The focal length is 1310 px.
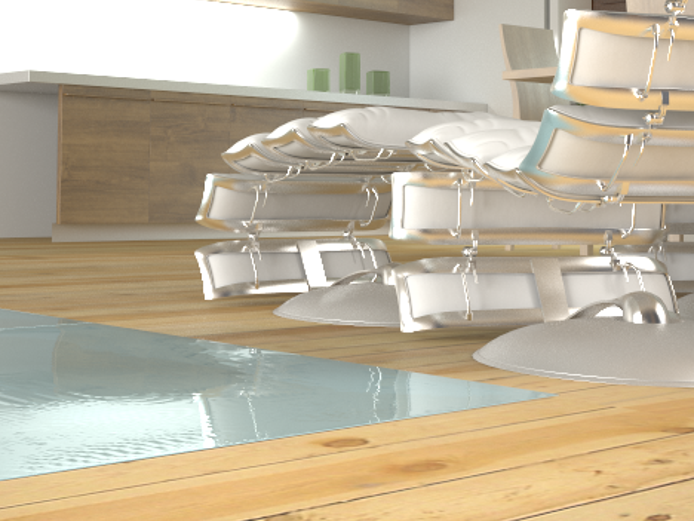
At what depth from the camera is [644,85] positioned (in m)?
1.85

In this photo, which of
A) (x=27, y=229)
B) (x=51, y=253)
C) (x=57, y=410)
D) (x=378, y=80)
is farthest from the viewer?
(x=378, y=80)

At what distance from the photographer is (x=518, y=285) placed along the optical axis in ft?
8.05

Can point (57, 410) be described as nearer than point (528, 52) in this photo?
Yes

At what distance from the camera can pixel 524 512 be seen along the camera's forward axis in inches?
45.4

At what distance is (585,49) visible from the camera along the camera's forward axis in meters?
1.82

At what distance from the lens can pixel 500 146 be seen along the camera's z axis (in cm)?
212

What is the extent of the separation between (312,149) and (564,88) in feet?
3.20

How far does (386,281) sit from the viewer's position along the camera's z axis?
113 inches

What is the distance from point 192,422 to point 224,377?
1.17 feet

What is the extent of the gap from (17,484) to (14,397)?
49cm

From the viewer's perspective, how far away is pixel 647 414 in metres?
1.66

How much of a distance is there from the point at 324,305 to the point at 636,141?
3.24 ft

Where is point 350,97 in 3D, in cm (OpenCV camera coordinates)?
(2, -92, 738)

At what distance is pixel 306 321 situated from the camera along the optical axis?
106 inches

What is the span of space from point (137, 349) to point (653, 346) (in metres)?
0.81

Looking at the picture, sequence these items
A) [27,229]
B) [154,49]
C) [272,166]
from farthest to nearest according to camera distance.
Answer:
[154,49], [27,229], [272,166]

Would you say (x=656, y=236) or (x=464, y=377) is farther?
(x=656, y=236)

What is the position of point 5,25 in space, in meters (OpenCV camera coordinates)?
(-1.74, -1.19, 6.53)

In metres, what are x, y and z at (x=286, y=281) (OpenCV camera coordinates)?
(-0.14, 0.05, 3.08)

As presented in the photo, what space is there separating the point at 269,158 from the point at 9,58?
4104 millimetres

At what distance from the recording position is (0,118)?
21.5 feet
